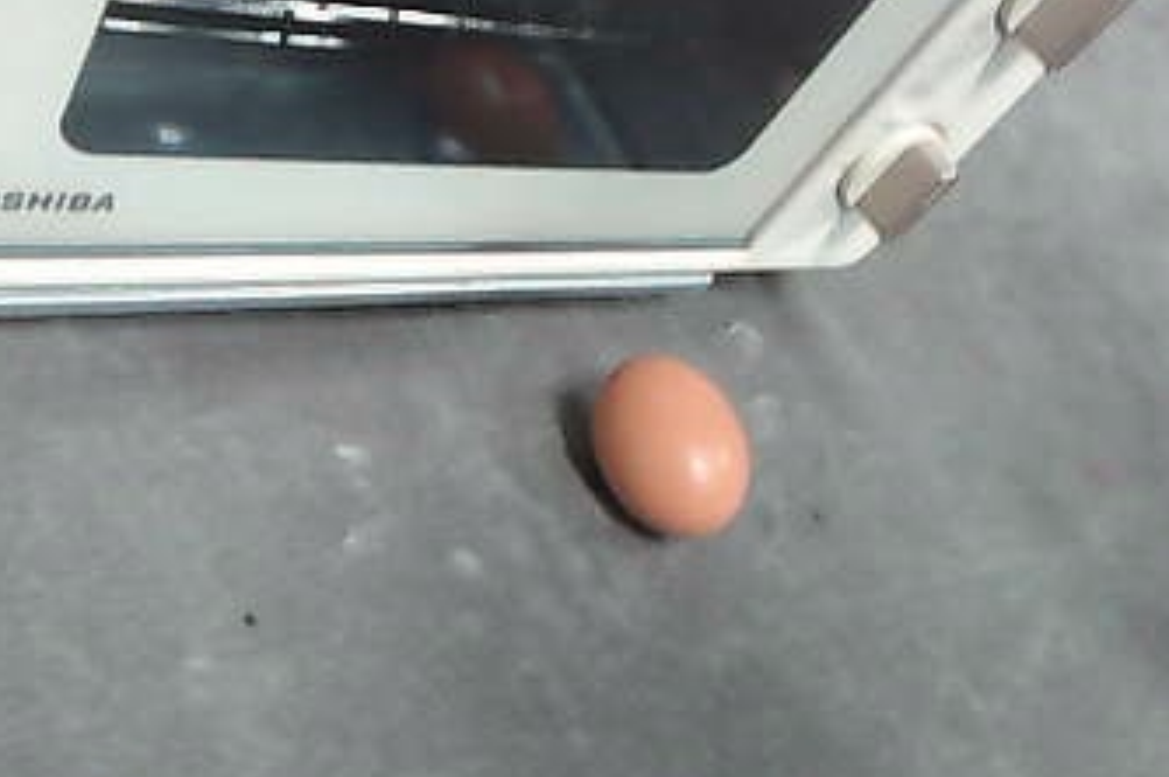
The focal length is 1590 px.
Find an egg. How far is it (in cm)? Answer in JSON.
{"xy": [670, 442], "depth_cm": 47.1}
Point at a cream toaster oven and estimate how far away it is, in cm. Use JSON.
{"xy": [586, 40], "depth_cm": 41.8}
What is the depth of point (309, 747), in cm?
39.0
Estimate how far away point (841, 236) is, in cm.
55.8
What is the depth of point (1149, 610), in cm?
58.6
